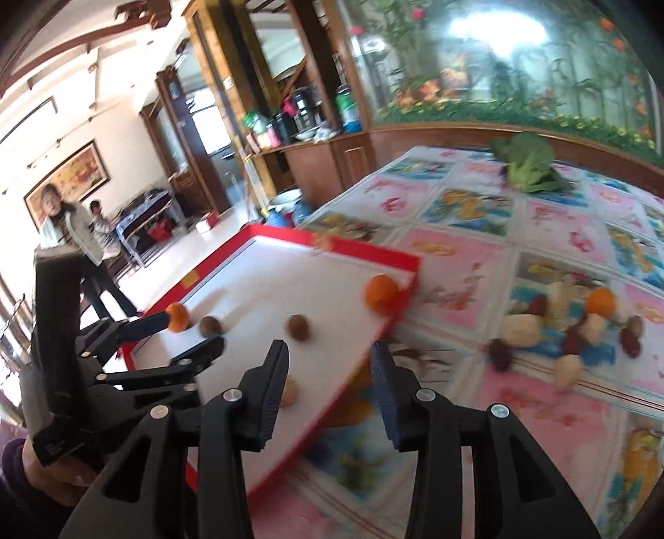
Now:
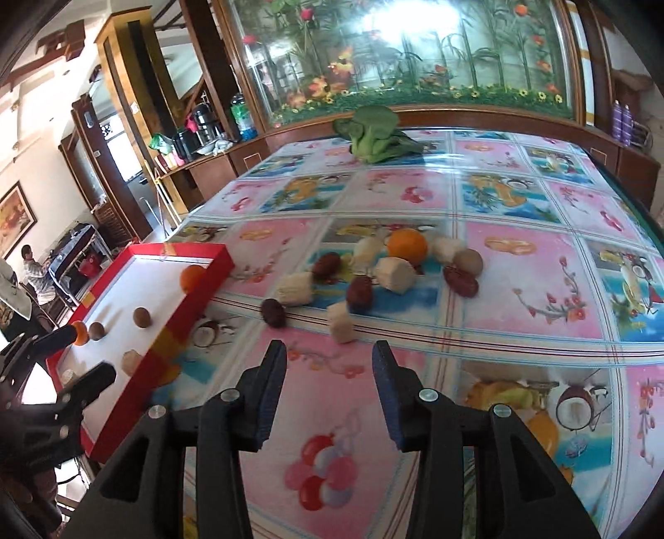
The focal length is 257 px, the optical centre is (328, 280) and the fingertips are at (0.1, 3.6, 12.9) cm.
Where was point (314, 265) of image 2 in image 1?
[528, 306]
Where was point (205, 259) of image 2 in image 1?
[393, 269]
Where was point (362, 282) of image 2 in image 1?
[573, 333]
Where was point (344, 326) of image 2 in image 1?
[573, 379]
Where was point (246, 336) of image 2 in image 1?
[466, 377]
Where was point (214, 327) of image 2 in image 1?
[417, 358]
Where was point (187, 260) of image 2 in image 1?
[357, 262]
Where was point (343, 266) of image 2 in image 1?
[547, 311]
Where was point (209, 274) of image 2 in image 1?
[408, 291]
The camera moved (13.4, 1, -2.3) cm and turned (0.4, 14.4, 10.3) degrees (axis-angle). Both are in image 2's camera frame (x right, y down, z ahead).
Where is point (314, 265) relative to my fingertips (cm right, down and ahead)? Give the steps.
Match in image 1: (528, 306)
Lens distortion: too large to triangulate
Depth by eye: about 22.4 cm
Right of the camera = (x - centre x) * depth / focal length = (314 - 328) * 22.4 / 257 = -1.2 cm
Down from the camera = (y - centre y) * depth / focal length = (265 - 280) * 22.4 / 257 = -1.3 cm
Offset = (right, down, depth) - fingertips = (-1.2, -1.3, 22.4) - (0.1, 3.6, 12.9) = (-1.3, -4.9, 9.5) cm
Between the fingers? no
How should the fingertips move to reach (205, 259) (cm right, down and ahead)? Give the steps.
Match in image 1: (393, 269)
Lens distortion: too large to triangulate
Depth by eye: about 28.9 cm
Right of the camera: about -15.2 cm
Down from the camera: about -2.6 cm
Offset = (right, down, depth) - fingertips = (-15.2, -2.6, 28.9) - (0.1, 3.6, 12.9) = (-15.3, -6.2, 16.0) cm
Between the fingers? no
